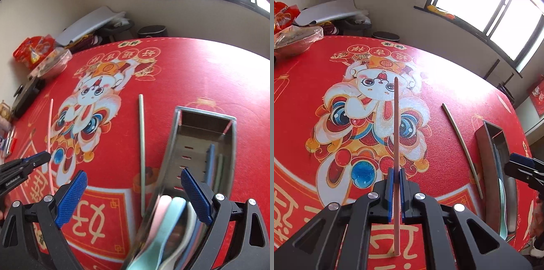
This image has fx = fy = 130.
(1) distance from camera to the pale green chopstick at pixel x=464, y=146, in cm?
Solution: around 24.2 centimetres
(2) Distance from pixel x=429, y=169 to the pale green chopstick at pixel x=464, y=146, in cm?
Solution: around 9.6 centimetres
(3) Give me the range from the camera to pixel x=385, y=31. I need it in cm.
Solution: around 85.0 centimetres
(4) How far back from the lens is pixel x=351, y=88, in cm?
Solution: around 22.7 centimetres
